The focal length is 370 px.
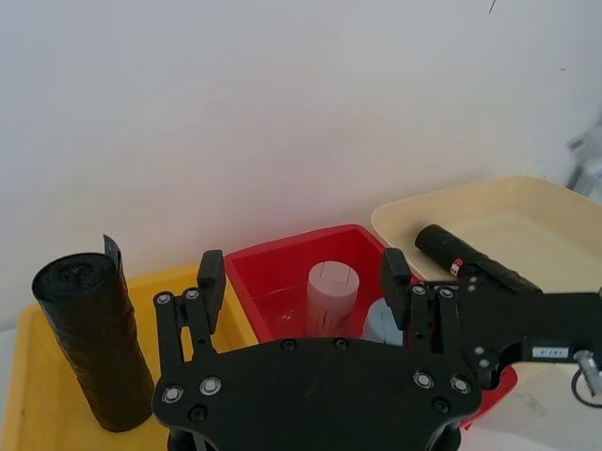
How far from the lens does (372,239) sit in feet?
1.418

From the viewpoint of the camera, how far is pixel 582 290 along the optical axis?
476 millimetres

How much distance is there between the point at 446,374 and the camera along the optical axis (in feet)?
0.343

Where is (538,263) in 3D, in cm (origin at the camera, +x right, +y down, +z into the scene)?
(33.0, 6.1, 51.4)

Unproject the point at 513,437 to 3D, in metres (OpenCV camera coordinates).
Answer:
(0.185, 0.191, 0.323)

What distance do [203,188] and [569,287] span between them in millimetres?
477

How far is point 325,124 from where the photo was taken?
41.6cm

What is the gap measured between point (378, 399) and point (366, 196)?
1.375ft

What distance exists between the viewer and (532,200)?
0.574m

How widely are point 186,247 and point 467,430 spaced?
12.95 inches

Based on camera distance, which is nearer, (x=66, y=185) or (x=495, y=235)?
(x=66, y=185)

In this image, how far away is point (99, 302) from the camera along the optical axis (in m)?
0.221

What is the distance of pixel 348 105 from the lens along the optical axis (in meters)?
0.416

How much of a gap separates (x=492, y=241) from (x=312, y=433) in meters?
0.536

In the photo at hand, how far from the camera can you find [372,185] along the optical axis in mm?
499

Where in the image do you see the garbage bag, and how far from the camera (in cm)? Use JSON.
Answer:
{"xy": [467, 266], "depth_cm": 44.3}

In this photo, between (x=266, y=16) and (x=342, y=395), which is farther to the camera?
(x=266, y=16)

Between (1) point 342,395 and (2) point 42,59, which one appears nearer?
(1) point 342,395
